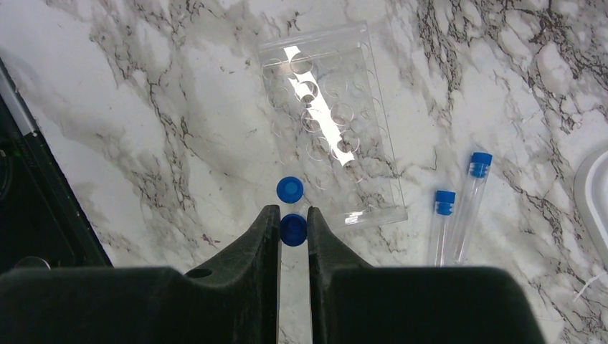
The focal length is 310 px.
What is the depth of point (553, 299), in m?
0.226
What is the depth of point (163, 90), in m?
0.239
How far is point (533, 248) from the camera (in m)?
0.228
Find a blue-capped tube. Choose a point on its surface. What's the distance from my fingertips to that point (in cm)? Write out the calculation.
Where the fingertips would meet: at (294, 213), depth ≈ 14.9 cm
Blue-capped tube: at (293, 230), depth ≈ 13.4 cm
Ahead = object depth - fingertip depth = 13.4 - 14.9 = -1.5 cm
Right of the fingertips ≈ 0.0 cm
Down from the fingertips ≈ 0.5 cm
Straight-line distance = √(ahead² + right² + down²) = √((-1.5)² + 0.0² + 0.5²) = 1.6 cm
